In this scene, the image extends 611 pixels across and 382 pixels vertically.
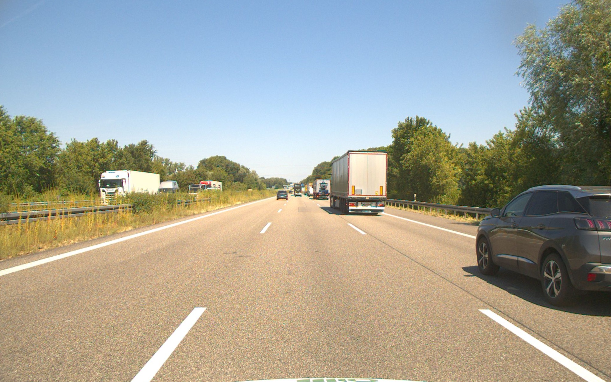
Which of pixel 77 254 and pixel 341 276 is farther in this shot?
pixel 77 254

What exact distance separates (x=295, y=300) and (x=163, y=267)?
4.01 meters

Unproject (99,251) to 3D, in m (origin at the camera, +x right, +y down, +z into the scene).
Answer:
(-5.19, 1.47, 12.61)

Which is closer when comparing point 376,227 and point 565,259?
point 565,259

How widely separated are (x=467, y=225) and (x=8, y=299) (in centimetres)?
2087

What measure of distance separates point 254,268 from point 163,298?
313 cm

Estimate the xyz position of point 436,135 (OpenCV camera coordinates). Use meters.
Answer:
(12.35, -4.95, 50.56)

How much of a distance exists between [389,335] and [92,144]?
269ft

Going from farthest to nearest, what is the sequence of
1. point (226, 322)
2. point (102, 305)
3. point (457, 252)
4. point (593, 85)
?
point (593, 85) → point (457, 252) → point (102, 305) → point (226, 322)

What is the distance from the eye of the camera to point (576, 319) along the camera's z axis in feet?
20.6

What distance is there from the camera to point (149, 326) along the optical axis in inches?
226

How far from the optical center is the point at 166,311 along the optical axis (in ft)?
21.5

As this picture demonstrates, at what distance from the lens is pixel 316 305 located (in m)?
6.94

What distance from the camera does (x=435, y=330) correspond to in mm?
5771

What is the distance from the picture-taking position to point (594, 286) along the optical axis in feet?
20.8

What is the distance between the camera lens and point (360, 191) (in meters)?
32.0

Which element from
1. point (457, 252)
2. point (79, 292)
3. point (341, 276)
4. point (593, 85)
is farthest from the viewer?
point (593, 85)

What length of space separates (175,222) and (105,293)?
1564cm

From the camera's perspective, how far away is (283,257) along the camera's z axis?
1201cm

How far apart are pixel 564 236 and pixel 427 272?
3.08m

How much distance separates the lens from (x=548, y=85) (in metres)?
22.6

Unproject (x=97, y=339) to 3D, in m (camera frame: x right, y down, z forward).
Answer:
(-2.19, 1.48, 5.28)

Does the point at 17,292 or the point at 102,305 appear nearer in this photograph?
the point at 102,305
